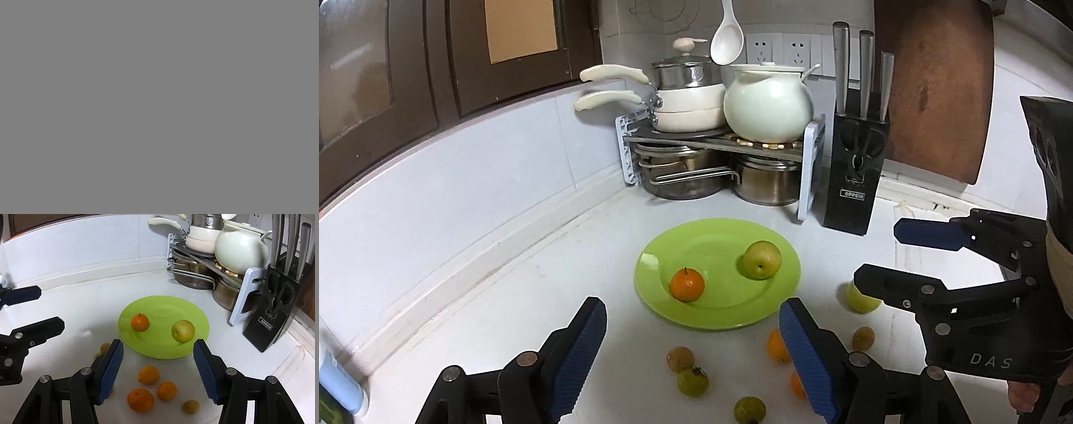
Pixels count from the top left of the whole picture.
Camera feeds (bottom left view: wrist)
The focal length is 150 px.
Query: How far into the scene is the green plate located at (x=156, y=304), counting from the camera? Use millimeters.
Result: I'd say 431 millimeters.
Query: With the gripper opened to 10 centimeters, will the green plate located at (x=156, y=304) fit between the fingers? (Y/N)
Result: N
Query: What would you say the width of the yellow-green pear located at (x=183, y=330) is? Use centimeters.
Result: It's about 5.1 centimeters across.
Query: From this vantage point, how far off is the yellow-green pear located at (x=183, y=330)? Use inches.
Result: Depth: 12.0 inches.
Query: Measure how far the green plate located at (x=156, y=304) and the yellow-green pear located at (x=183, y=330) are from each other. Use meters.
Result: 0.148 meters
